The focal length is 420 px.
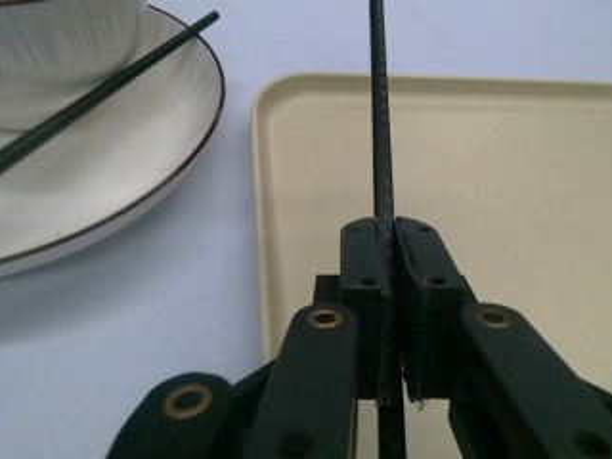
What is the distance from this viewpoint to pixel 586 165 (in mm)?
217

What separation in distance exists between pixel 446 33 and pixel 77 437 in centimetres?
32.2

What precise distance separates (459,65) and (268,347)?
0.24 meters

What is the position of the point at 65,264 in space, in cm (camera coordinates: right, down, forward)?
(-8.8, 1.3, 16.0)

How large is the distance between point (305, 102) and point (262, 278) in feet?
0.40

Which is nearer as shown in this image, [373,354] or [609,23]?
[373,354]

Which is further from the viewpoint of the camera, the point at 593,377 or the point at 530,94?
the point at 530,94

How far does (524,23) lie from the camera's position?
1.076 ft

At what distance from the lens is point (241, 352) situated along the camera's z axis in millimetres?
144

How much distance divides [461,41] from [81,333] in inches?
11.82

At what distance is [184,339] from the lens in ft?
0.48

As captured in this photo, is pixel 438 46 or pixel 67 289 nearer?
pixel 67 289

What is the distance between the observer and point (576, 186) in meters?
0.21

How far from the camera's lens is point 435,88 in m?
0.24

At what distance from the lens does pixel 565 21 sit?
1.115 feet

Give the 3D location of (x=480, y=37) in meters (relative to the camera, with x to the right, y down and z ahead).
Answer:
(0.134, -0.147, 0.305)

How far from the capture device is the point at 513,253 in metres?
0.18
